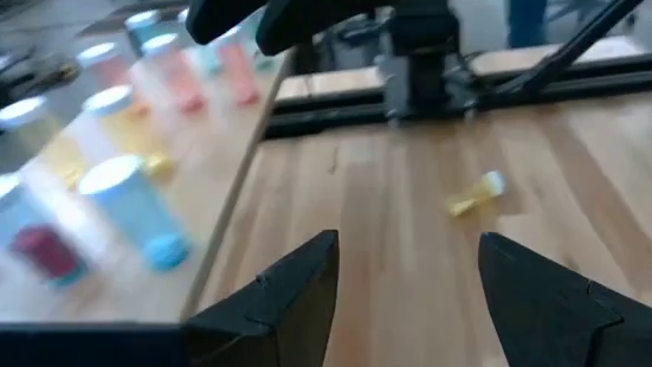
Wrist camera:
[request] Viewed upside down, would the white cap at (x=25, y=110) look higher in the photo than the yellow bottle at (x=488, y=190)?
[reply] no
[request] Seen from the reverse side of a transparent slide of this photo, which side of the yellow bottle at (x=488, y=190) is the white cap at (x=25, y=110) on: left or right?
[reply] right
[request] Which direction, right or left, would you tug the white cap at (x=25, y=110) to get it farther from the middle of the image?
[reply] left
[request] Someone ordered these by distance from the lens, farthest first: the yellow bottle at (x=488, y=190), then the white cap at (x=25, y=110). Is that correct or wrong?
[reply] correct
